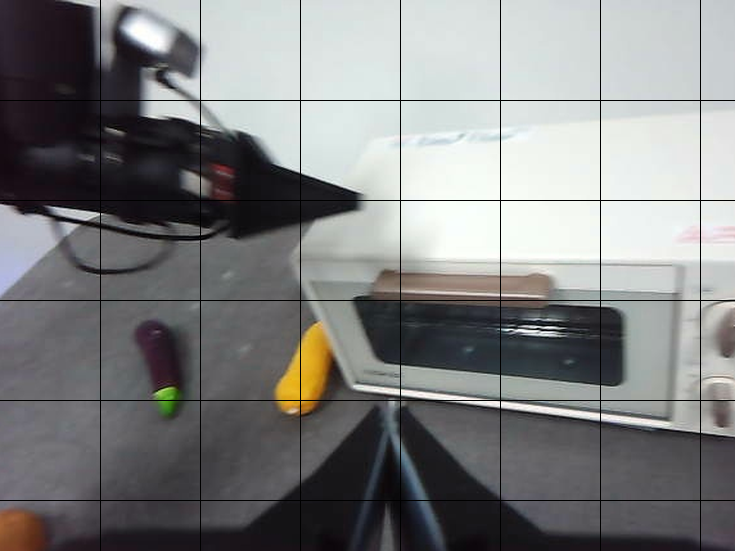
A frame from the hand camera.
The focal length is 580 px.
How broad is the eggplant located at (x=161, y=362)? Around 3.6 cm across.
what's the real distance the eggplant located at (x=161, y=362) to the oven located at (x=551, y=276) It comes to 49.1 cm.
